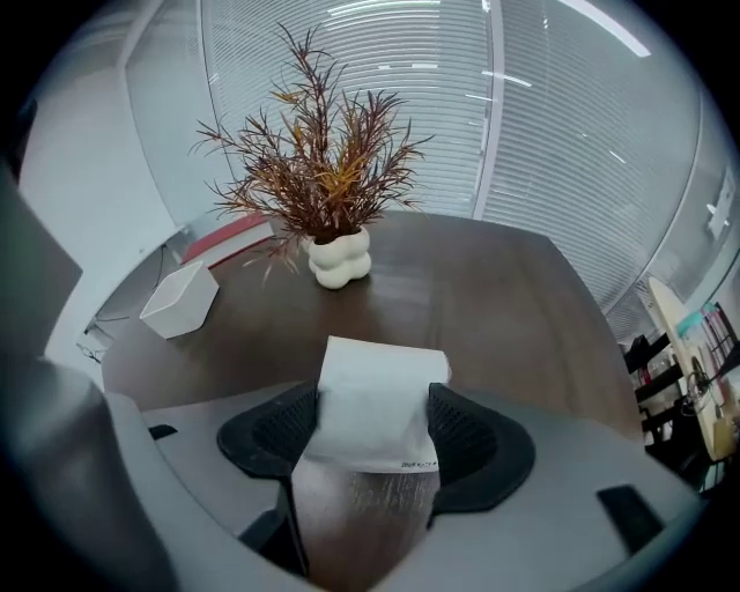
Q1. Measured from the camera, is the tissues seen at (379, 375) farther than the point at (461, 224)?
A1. no

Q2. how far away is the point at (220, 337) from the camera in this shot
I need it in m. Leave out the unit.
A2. 0.214

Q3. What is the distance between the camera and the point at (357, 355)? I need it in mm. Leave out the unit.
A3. 101

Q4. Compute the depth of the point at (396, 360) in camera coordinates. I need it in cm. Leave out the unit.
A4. 10.0

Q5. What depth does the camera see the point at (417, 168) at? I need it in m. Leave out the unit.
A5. 0.486

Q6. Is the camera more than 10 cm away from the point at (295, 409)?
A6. no

